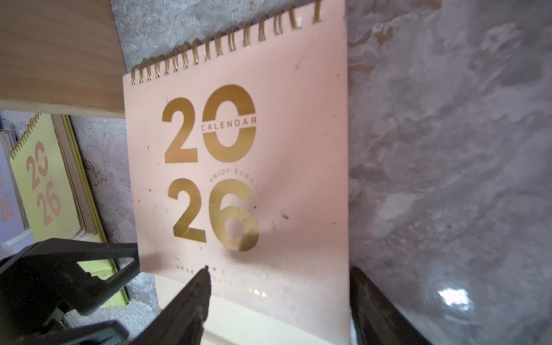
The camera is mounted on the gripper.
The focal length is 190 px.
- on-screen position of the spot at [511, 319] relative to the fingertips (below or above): Below.
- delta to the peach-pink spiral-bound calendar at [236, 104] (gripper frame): Left: 2 centimeters; up: 7 centimeters; forward: 4 centimeters.
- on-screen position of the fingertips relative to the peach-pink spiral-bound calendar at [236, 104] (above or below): Below.
